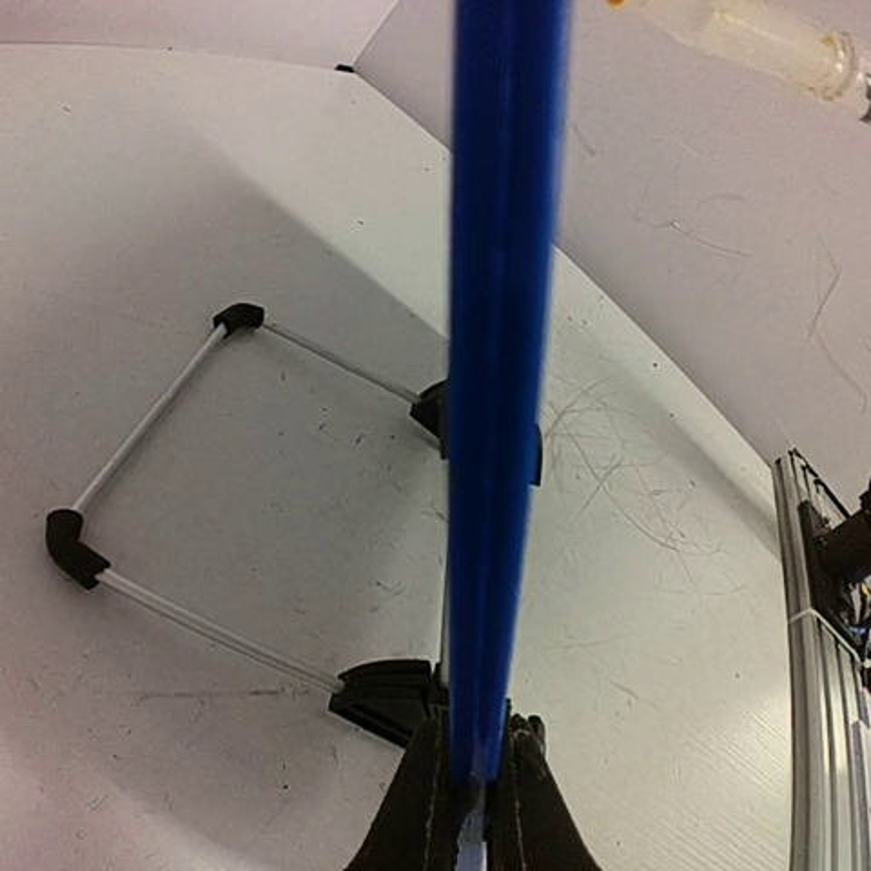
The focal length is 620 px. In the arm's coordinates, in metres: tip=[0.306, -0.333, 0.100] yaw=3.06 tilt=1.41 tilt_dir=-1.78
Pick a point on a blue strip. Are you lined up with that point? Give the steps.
Blue strip: pixel (512, 40)
Where the gripper would land, going straight down: (275, 832)
Error right in the picture ≈ -0.056 m (measured parallel to the ground, though from here the point appears right of the landing spot)
Error up in the picture ≈ -0.010 m (measured parallel to the ground, though from here the point appears above the landing spot)
Picture right, in the arm's axes = (cos(yaw), sin(yaw)) = (cos(3.06), sin(3.06)) = (-0.997, 0.082)
Picture up, in the arm's axes = (-sin(yaw), cos(yaw)) = (-0.082, -0.997)
Move = error right * picture right + error up * picture up = -0.056 * (-0.997, 0.082) + (-0.010) * (-0.082, -0.997) = (0.057, 0.005) m
Target = tip + move = (0.306, -0.333) + (0.057, 0.005) = (0.363, -0.328) m
Length of the move = sqrt(0.057^2 + 0.005^2) = 0.057 m
Lined up (within 0.02 m)? 0.057 >= 0.02, so no
